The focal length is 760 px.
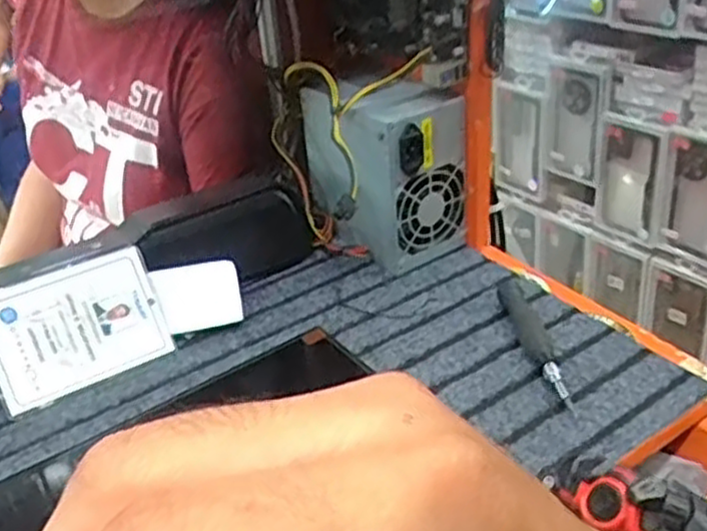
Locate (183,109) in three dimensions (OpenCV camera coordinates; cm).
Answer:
(-17.3, -15.9, 77.0)

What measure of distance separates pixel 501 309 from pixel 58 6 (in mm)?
625

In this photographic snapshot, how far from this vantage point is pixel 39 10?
89.4cm

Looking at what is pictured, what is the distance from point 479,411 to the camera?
0.54m

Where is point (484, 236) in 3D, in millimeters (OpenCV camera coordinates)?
(125, -27, 722)

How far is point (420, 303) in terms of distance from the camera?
0.66 metres

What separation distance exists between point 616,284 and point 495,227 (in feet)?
1.97

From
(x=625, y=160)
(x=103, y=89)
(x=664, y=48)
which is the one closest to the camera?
(x=103, y=89)

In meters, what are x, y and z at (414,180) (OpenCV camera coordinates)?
(0.053, -0.074, 0.658)

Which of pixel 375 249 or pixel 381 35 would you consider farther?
pixel 375 249

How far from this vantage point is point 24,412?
22.81 inches

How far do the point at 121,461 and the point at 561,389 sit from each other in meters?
0.46

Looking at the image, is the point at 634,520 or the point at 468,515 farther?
the point at 634,520

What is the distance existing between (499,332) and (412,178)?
0.501ft

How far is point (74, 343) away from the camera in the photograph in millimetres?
601

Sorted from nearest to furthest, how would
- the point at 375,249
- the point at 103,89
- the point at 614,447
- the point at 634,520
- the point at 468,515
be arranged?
the point at 468,515 < the point at 634,520 < the point at 614,447 < the point at 375,249 < the point at 103,89

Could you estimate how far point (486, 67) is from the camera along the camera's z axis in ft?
2.02

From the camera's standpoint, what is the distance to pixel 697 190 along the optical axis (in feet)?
3.46

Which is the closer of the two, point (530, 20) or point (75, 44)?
point (75, 44)

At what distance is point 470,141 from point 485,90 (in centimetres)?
5.3

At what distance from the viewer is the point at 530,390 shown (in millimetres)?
553

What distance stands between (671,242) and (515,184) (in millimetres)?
313

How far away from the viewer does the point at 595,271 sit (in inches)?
49.94
